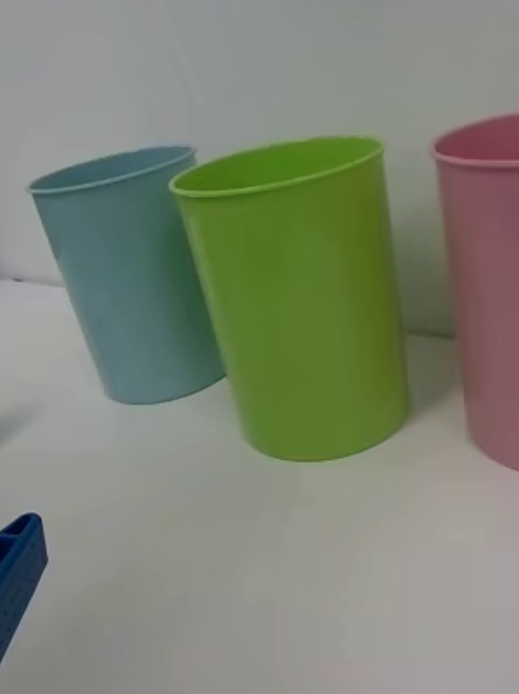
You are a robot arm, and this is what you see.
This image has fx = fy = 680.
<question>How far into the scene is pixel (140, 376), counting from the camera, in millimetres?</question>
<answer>660 mm.</answer>
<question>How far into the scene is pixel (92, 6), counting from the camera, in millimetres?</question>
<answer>713 mm.</answer>
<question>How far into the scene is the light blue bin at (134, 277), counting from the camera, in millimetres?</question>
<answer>606 mm.</answer>
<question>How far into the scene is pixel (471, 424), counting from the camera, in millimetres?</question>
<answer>495 mm.</answer>
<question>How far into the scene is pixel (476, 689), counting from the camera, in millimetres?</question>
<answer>336 mm.</answer>
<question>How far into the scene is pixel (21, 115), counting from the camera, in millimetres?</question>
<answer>886 mm.</answer>
